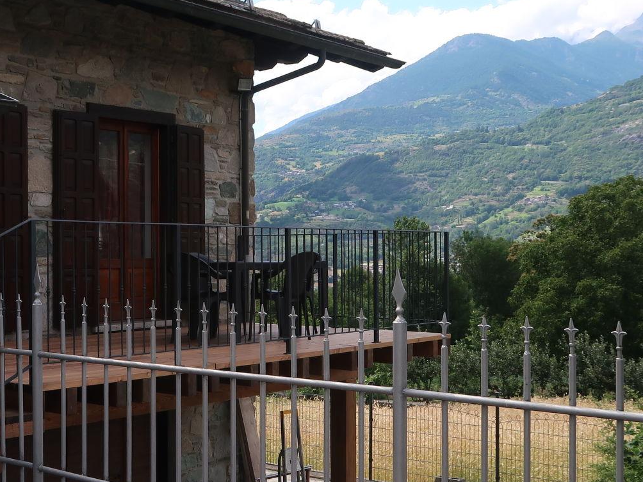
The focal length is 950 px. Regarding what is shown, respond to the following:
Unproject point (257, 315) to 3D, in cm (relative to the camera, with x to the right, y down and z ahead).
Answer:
(-63, 72, 924)

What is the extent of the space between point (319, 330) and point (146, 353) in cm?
287

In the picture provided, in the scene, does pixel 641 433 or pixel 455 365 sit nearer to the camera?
pixel 641 433

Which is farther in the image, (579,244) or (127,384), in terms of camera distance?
(579,244)

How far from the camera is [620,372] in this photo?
277 centimetres

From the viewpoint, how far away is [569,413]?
2866 millimetres

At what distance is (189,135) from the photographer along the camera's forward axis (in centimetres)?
929

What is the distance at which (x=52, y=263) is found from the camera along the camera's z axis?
7955 mm

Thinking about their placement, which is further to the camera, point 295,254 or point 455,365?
point 455,365

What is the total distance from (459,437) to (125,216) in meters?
10.5

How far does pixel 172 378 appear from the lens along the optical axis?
7029 millimetres

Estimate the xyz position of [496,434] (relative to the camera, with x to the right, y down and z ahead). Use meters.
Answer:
(2.52, 2.85, 14.37)

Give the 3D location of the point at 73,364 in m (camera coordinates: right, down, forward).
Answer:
(-1.70, 0.85, 6.37)

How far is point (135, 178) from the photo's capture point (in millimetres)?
9067

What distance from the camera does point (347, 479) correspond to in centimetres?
935

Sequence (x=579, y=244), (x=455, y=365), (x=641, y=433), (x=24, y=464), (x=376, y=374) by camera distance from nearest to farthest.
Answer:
(x=24, y=464)
(x=641, y=433)
(x=376, y=374)
(x=455, y=365)
(x=579, y=244)

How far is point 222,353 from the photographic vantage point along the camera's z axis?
715 centimetres

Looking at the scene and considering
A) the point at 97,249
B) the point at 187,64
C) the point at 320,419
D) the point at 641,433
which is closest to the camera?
the point at 97,249

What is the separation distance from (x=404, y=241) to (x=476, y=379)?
1697 centimetres

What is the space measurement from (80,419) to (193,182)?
3673 millimetres

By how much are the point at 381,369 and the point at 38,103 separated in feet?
46.3

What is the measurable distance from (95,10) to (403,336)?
232 inches

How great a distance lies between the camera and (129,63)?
8.75 meters
